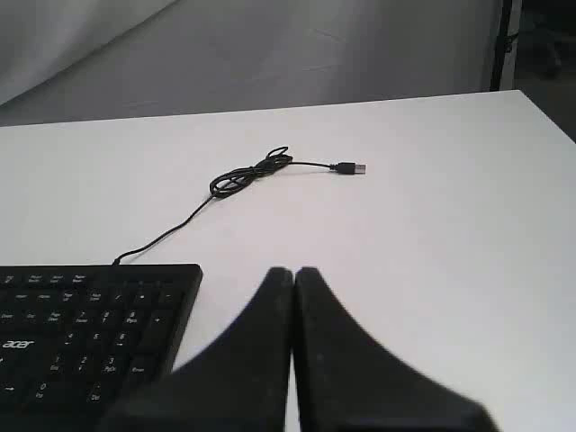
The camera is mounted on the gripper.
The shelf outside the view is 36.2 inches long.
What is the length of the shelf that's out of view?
36.2 inches

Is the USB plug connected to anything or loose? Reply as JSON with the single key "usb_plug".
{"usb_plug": "loose"}

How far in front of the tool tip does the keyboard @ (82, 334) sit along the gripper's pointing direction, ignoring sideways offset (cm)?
About 14.8 centimeters

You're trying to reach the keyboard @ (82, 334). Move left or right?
Left

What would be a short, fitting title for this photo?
Wired keyboard on a white table

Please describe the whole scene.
A black Acer keyboard lies on a white tabletop, partly cut off at the left edge of the view. Its black cable runs toward the back of the table. A dark, pointed shape reaches up from the bottom of the picture, and a grey surface stands behind the table.

